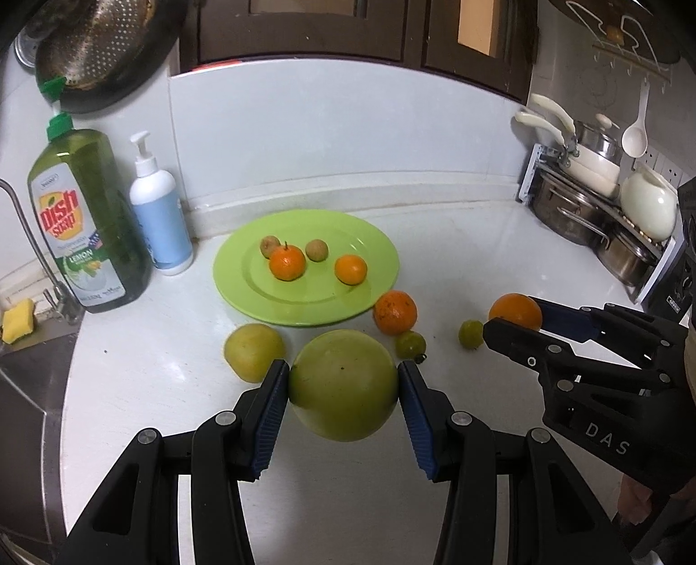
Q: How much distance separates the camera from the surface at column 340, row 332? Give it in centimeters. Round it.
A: Roughly 11 cm.
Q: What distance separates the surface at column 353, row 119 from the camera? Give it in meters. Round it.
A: Looks like 0.36 m.
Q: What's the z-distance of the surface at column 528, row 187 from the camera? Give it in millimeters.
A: About 551 mm.
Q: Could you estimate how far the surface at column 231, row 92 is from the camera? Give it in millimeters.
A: It's 273 mm away.
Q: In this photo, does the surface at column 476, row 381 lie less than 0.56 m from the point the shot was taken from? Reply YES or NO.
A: YES
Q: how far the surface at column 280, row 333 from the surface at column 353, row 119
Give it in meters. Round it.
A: Close to 0.32 m.
